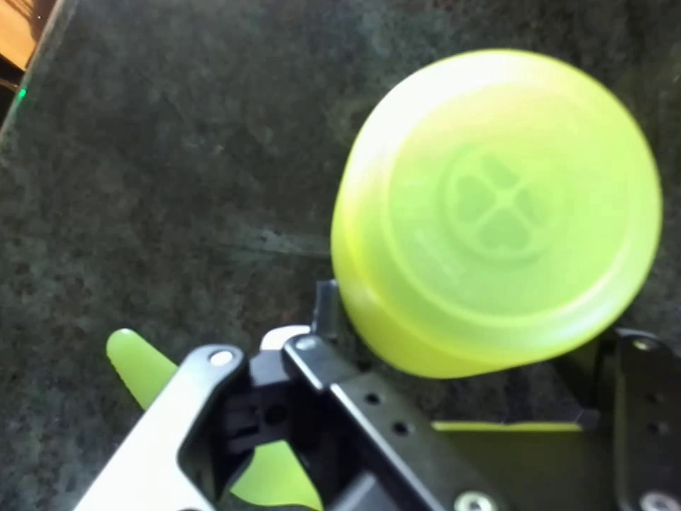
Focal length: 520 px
Relative to the spot at pixel (386,185), how far back does the spot at pixel (210,100) sit (mm)? Roughly is fine. Format: JSON
Answer:
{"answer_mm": 96}
What's the distance from my viewpoint to the knife seen at (279,478) (mm)? Roughly is fine. Format: JSON
Answer:
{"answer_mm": 164}
distance from the spot at pixel (386,185) to the knife seen at (279,478) (mm)? Roughly is fine. Format: JSON
Answer:
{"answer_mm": 116}
does the spot at pixel (176,116) sit closer to the lens than the spot at pixel (587,451) does
Format: JSON
Answer:
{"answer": false}
Roughly how far is the spot at pixel (587,451) from the spot at pixel (210,100) in the actual scene (mm)? Roughly is fine. Format: JSON
Answer:
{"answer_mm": 154}
